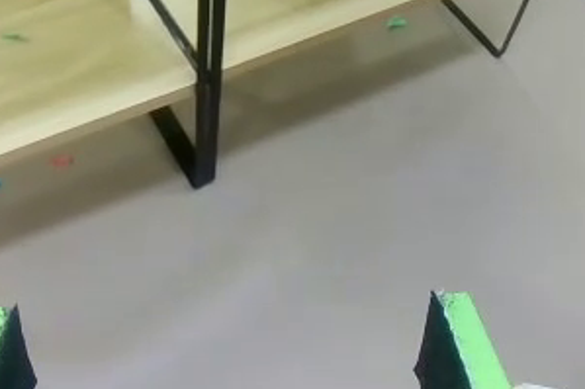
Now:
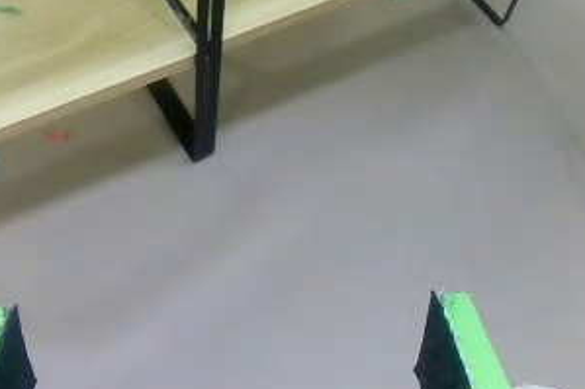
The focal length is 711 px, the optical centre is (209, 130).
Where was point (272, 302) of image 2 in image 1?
[270, 326]
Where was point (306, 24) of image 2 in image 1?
[306, 55]
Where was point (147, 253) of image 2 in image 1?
[148, 277]
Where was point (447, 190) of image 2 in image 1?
[443, 218]
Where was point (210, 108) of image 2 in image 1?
[211, 136]
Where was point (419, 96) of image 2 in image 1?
[417, 126]
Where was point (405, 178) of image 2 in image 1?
[403, 206]
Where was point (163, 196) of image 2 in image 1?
[164, 222]
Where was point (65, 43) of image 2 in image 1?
[70, 71]
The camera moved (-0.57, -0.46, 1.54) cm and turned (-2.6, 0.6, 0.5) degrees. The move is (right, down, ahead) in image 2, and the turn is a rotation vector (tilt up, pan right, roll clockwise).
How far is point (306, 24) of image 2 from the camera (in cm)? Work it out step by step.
In image 1: (306, 55)
Lens distortion: small
Without the rotation = (306, 55) rotated by (2.6, -0.6, -0.5) degrees = (298, 22)
Disparity in x = 298 - 306 = -8 px, too small to triangulate
Estimated depth ~ 78.0 cm
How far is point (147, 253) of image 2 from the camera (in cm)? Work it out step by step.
In image 1: (148, 277)
Lens distortion: small
Without the rotation = (148, 277) rotated by (2.6, -0.6, -0.5) degrees = (142, 244)
Disparity in y = 244 - 253 = -9 px, too small to triangulate
Estimated depth ~ 62.5 cm
